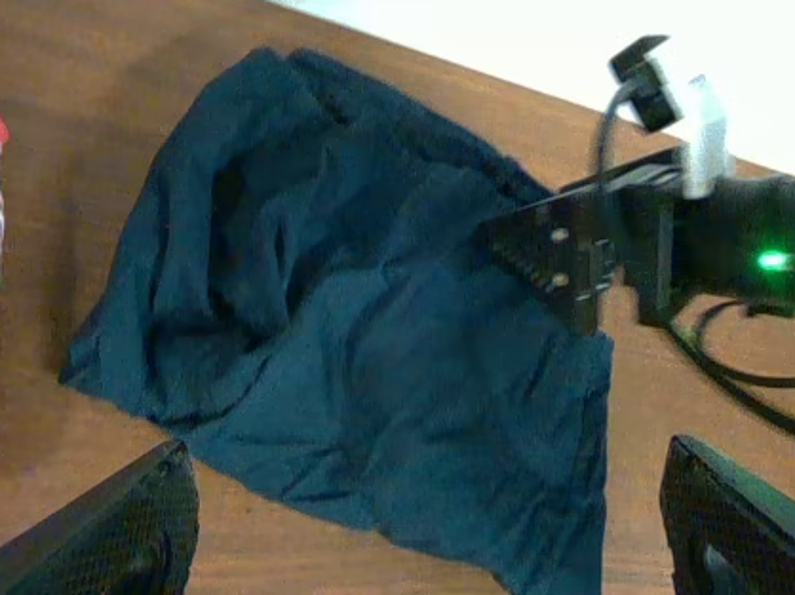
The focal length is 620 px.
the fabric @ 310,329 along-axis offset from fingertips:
18.8 centimetres
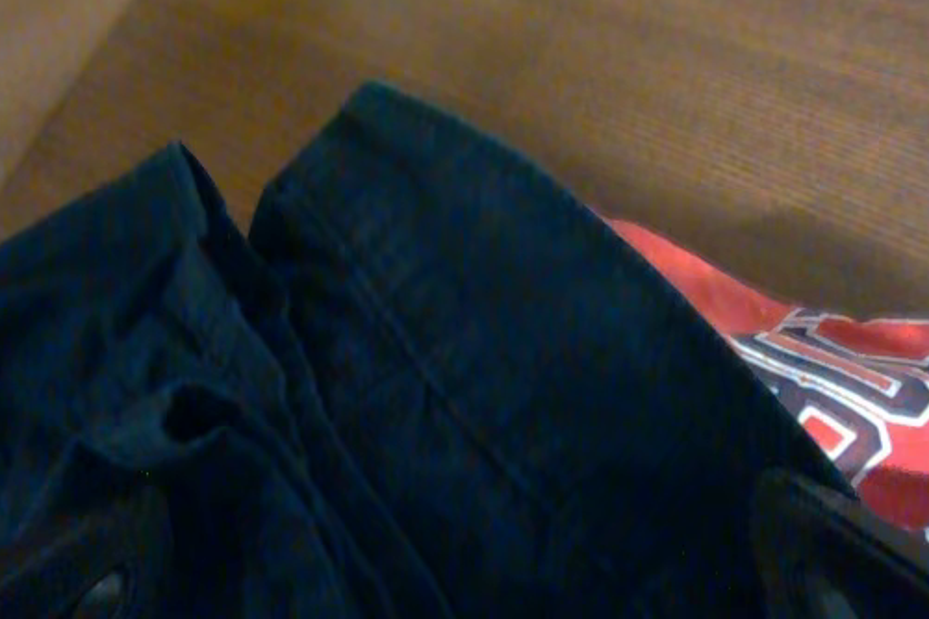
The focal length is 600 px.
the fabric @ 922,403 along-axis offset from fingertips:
3.5 centimetres
